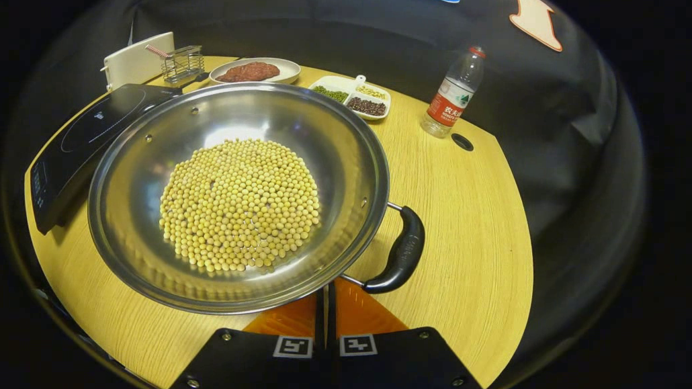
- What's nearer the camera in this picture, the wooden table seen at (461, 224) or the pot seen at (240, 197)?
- The pot sits closer.
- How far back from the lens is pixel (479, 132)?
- Looks like 44.8 cm.
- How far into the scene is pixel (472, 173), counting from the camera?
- 32.3 cm or so.
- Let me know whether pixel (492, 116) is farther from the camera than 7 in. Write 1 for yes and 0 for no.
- 1
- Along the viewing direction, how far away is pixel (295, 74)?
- Around 37.1 cm.
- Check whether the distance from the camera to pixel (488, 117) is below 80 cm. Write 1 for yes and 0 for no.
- 1
